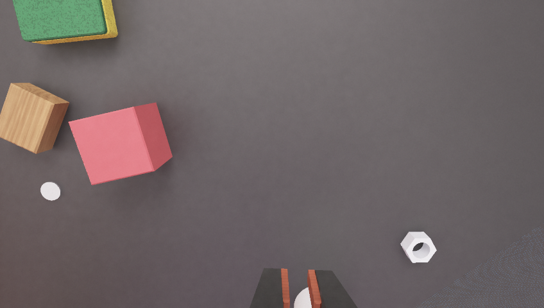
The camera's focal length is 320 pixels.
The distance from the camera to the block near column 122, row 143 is 0.243 meters.
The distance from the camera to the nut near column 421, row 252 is 0.318 meters.
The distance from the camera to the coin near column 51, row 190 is 0.302 meters.
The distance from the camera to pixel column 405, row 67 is 0.283 meters.
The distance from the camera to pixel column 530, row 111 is 0.294 meters.
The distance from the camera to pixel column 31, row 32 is 0.249 meters.
